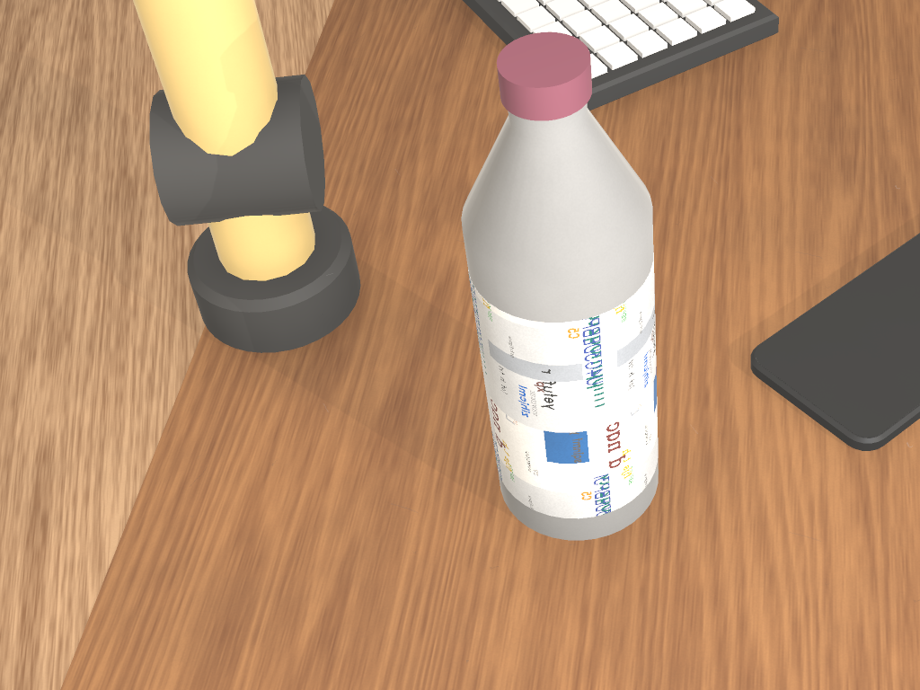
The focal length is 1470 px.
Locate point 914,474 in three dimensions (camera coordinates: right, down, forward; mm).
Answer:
(187, 53, 603)

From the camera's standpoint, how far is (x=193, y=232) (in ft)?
2.496

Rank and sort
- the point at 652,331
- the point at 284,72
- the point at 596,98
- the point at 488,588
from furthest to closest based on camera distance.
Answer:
the point at 284,72
the point at 596,98
the point at 488,588
the point at 652,331

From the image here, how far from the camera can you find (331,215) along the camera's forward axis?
2.307ft

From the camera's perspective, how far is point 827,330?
652 mm

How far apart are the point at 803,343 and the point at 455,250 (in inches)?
7.08

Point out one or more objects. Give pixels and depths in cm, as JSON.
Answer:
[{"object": "bottle", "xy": [564, 301], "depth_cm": 50.0}]

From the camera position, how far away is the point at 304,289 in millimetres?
670

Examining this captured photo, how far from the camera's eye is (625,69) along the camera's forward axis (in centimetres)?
79.2

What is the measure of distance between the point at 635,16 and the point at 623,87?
0.177ft

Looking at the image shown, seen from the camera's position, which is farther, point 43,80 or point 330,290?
point 43,80

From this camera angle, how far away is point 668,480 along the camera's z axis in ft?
2.018

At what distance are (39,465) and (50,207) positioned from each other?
0.603 ft

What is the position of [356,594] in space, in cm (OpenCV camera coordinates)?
(-4.2, 10.1, 59.3)

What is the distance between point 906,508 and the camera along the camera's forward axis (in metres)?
0.592

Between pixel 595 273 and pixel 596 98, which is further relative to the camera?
pixel 596 98

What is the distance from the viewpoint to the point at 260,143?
620mm

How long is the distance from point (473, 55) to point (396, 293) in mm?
195
